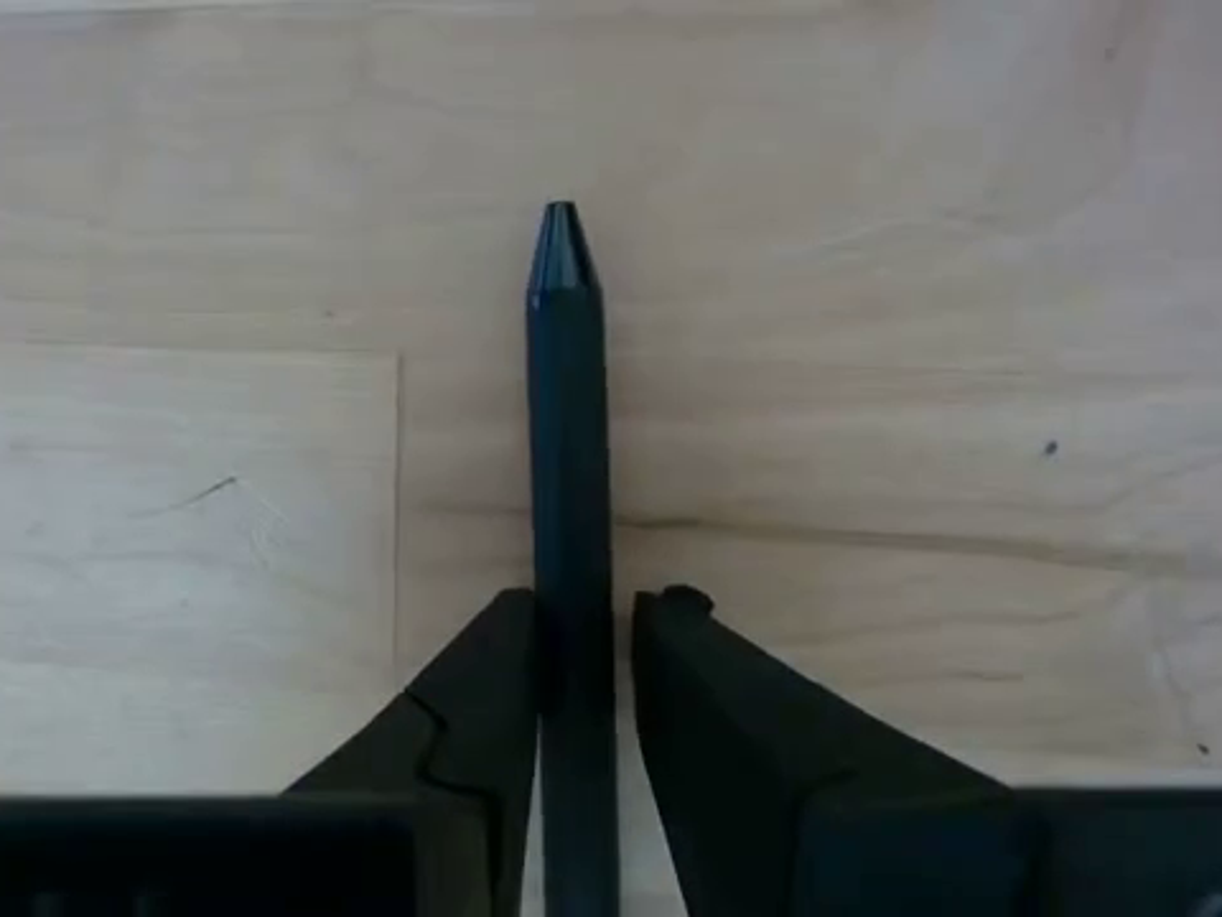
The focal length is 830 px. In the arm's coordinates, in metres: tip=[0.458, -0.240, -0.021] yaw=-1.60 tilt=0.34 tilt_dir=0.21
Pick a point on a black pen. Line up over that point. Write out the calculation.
Black pen: at (568, 485)
Going straight down, the gripper lands at: (577, 611)
Offset right in the image ~ -0.002 m
Offset up in the image ~ 0.018 m
Image right, in the arm's axes = (cos(yaw), sin(yaw)) = (cos(-1.60), sin(-1.60)) = (-0.029, -1.000)
Image up, in the arm's axes = (-sin(yaw), cos(yaw)) = (1.000, -0.029)
Move = offset right * image right + offset up * image up = -0.002 * (-0.029, -1.000) + 0.018 * (1.000, -0.029) = (0.018, 0.001) m
Target = tip + move = (0.458, -0.240) + (0.018, 0.001) = (0.476, -0.239) m
Length of the move = sqrt(0.018**2 + 0.001**2) = 0.018 m
Lined up before moving (within 0.02 m)? 0.018 < 0.02, so yes
